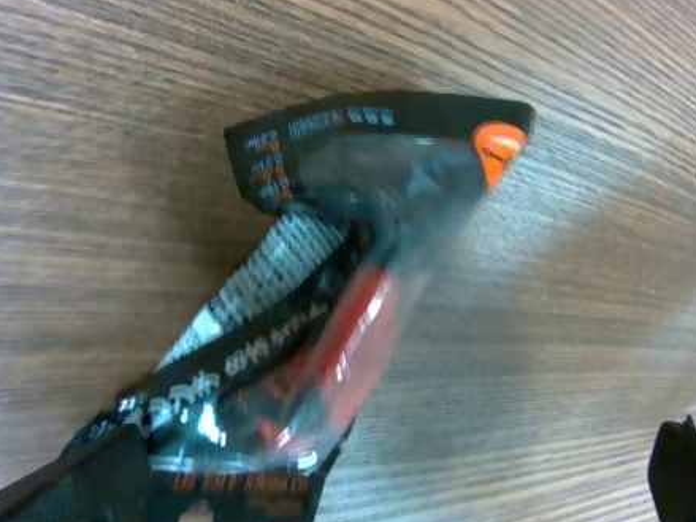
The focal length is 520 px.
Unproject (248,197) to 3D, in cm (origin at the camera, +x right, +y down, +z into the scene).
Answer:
(-2.2, -1.4, 12.0)

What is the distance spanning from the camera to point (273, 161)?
109 mm

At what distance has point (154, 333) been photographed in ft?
0.400

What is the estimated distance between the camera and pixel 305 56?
0.389ft

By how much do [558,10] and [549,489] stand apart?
204 mm

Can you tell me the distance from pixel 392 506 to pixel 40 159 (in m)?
0.151

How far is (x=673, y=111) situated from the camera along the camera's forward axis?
0.627 ft

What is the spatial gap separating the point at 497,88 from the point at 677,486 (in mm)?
111

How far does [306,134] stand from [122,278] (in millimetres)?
50

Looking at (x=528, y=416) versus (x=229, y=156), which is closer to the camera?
(x=229, y=156)

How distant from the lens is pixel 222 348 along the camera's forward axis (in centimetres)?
11.7

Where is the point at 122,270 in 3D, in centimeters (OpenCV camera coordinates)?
(-4.7, 0.2, 11.5)

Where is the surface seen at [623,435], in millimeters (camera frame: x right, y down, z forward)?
(145, 92, 254)

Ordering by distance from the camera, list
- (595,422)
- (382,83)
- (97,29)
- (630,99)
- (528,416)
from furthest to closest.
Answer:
(595,422), (528,416), (630,99), (382,83), (97,29)

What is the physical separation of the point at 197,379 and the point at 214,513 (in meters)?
0.039

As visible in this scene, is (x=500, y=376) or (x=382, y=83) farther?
(x=500, y=376)

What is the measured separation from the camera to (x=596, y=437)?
240 mm

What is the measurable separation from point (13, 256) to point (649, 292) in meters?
0.236

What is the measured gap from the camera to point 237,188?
0.121 m

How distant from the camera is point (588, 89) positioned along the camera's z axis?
165 millimetres

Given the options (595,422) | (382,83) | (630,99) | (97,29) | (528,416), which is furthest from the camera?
(595,422)

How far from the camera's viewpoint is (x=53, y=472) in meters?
0.077

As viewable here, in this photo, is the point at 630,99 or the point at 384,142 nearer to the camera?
the point at 384,142
